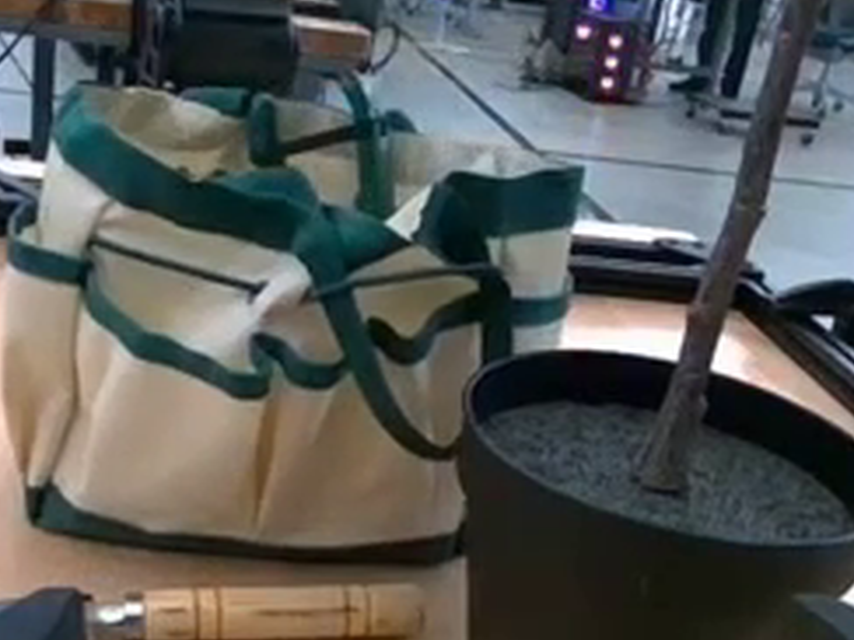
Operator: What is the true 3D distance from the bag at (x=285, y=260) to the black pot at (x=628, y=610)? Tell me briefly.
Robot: I'd say 13.9 centimetres.
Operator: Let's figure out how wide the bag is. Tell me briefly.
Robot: 17.8 centimetres or so.
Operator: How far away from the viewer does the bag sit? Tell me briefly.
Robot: The camera is 33.4 centimetres from the bag.
